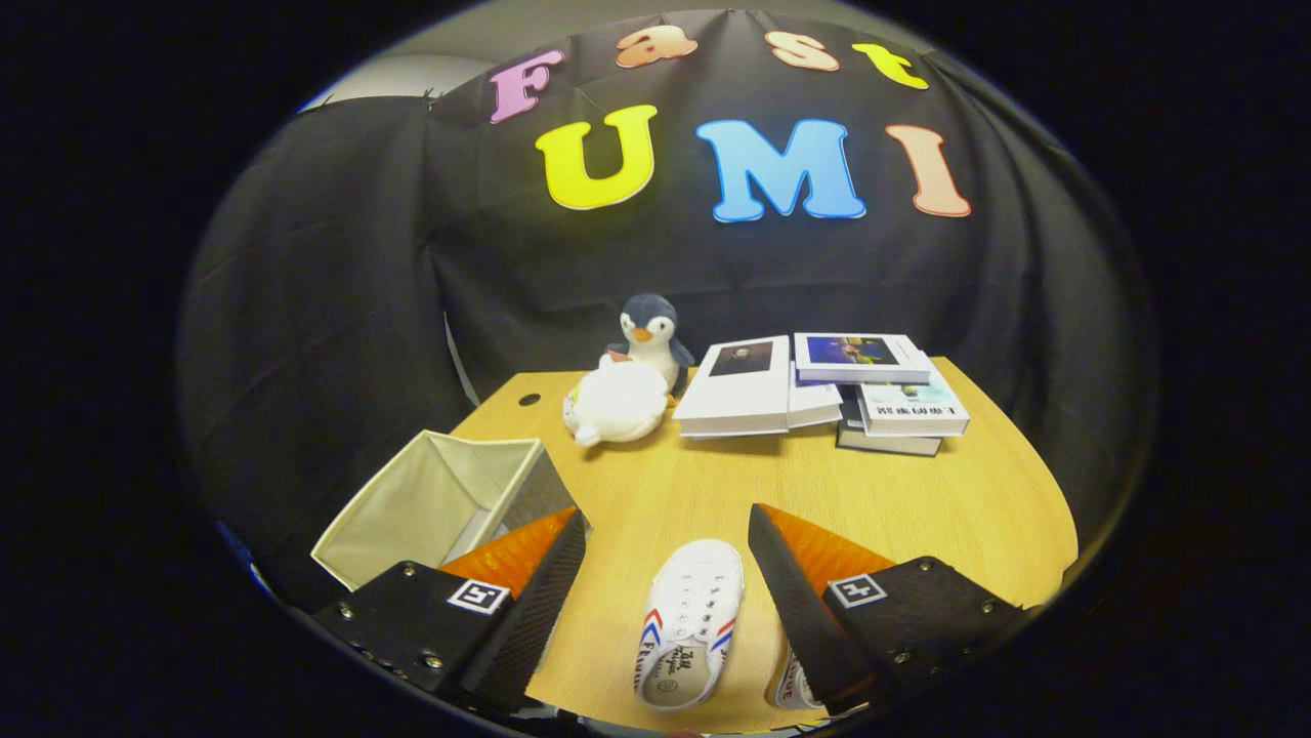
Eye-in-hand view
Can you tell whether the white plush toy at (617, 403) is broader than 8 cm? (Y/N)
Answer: Y.
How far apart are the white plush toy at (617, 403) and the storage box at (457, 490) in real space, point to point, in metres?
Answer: 0.286 m.
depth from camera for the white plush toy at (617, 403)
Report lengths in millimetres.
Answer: 515 mm.
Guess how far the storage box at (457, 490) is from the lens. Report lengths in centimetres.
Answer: 37.7 cm.
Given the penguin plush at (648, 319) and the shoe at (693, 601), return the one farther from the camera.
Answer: The penguin plush.
